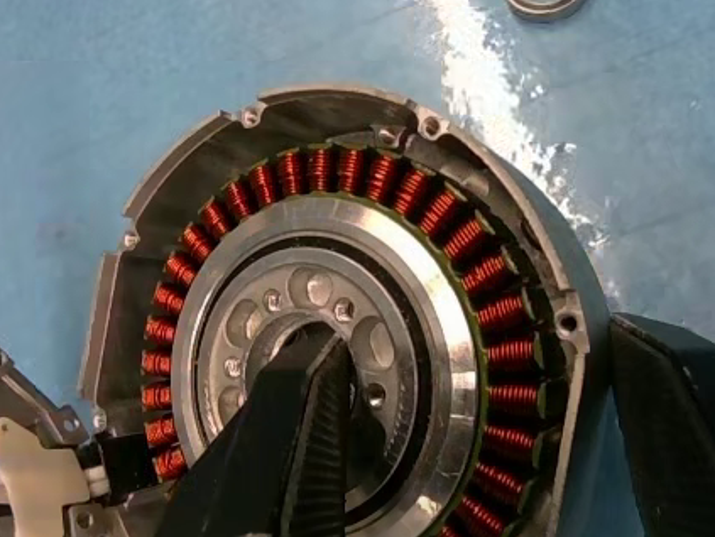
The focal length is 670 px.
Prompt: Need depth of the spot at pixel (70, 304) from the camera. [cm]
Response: 17.1

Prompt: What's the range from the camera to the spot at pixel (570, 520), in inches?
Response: 3.7

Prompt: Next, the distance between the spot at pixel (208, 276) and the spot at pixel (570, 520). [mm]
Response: 71

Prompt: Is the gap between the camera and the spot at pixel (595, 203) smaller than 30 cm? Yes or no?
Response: yes

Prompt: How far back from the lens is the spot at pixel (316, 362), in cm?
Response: 9.5

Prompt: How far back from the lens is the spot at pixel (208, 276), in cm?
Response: 12.0

